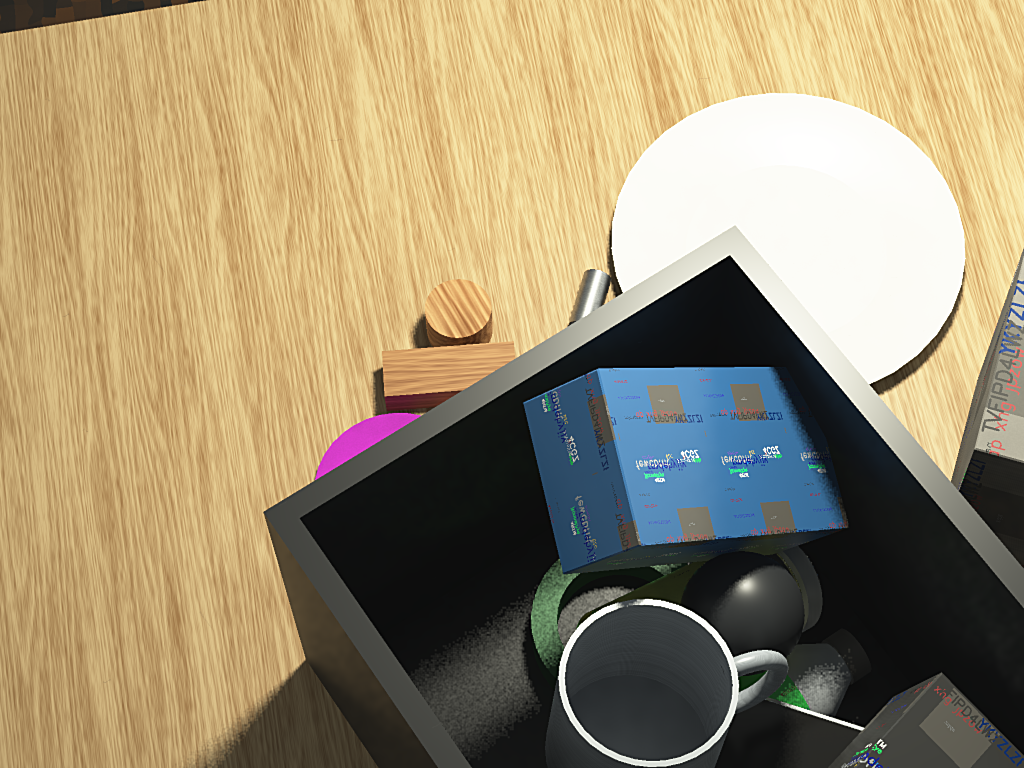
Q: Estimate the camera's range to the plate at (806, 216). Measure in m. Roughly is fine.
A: Roughly 1.5 m.
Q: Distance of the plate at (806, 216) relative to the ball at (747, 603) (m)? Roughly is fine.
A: Roughly 0.4 m.
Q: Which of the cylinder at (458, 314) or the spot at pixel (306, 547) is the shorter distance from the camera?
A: The spot at pixel (306, 547).
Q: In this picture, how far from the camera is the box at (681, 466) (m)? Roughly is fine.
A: Roughly 1.2 m.
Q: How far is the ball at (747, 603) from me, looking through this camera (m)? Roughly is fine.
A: Roughly 1.2 m.
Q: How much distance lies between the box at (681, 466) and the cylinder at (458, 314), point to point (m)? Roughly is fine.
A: Roughly 0.3 m.
